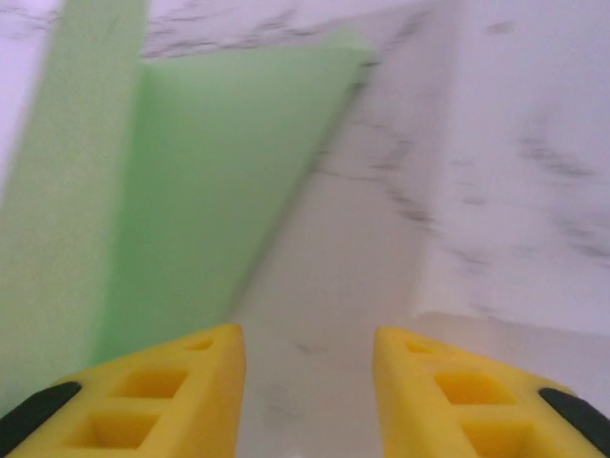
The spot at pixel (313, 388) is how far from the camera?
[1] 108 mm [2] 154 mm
1

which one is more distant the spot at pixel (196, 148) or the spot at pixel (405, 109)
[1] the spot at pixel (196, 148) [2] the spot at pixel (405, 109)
1

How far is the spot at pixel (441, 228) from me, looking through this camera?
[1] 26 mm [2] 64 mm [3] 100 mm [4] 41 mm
3

